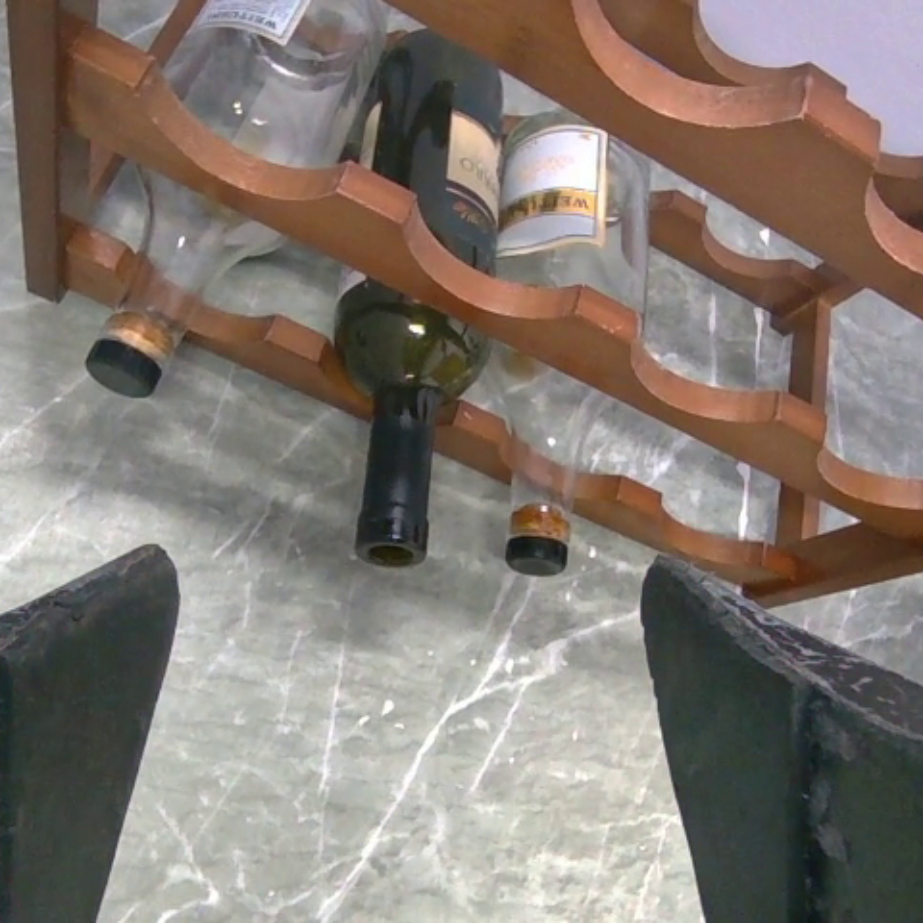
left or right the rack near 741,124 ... right
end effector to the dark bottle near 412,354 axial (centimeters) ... 18.4
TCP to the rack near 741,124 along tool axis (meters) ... 0.127
